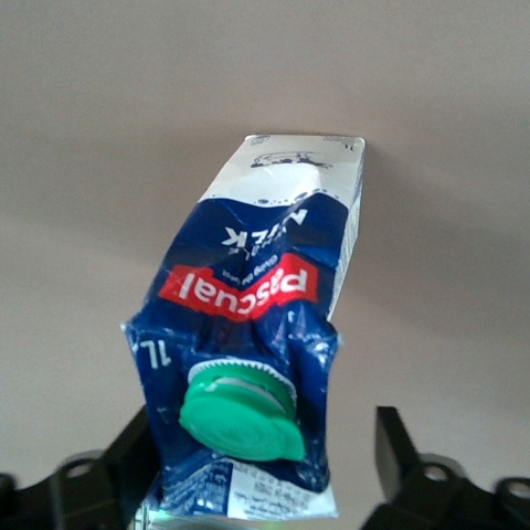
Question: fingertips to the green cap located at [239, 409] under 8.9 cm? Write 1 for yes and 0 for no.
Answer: 1

